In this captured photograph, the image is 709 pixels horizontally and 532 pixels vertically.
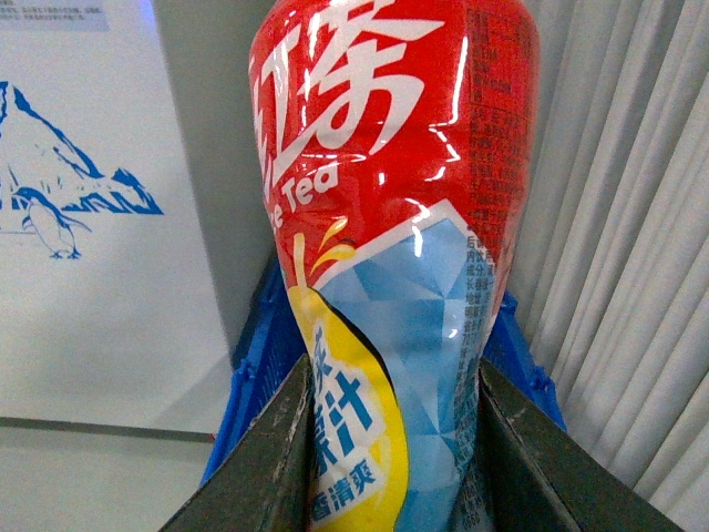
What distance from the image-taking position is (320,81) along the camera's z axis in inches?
2.87

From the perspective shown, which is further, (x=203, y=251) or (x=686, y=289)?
(x=203, y=251)

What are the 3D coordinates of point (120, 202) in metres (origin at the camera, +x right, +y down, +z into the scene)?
(-0.235, -0.069, 0.439)

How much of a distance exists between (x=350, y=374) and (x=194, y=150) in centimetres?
40.5

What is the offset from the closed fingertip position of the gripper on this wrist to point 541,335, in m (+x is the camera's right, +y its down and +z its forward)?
(0.247, 0.065, 0.500)

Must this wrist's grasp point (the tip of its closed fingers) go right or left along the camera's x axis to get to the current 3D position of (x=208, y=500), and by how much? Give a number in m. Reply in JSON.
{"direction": "left", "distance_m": 0.028}

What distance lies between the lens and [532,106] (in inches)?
3.20

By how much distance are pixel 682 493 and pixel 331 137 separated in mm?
475

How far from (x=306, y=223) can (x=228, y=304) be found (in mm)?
498

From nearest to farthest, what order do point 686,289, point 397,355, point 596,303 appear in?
point 397,355
point 686,289
point 596,303

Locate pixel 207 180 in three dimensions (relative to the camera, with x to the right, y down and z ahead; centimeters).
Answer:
(-15.2, -9.4, 45.6)

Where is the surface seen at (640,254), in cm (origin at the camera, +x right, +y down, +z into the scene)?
(26.3, -1.5, 40.2)

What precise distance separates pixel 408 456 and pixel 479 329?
23 millimetres

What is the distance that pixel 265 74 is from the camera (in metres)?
0.084

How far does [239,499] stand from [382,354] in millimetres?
29

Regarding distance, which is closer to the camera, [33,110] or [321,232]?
[321,232]

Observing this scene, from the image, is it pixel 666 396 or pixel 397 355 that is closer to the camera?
pixel 397 355

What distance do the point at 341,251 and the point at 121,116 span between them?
0.395 metres

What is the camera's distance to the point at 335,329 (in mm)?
72

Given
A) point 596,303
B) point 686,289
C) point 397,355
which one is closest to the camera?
point 397,355

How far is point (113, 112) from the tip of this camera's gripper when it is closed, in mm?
390

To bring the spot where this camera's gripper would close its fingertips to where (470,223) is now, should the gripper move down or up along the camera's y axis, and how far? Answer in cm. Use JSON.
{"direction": "up", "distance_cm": 3.0}

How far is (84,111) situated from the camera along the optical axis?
1.249 feet

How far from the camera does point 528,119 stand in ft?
0.263

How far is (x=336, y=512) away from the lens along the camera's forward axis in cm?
7.3

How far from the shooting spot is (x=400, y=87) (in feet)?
0.225

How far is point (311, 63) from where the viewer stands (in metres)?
0.074
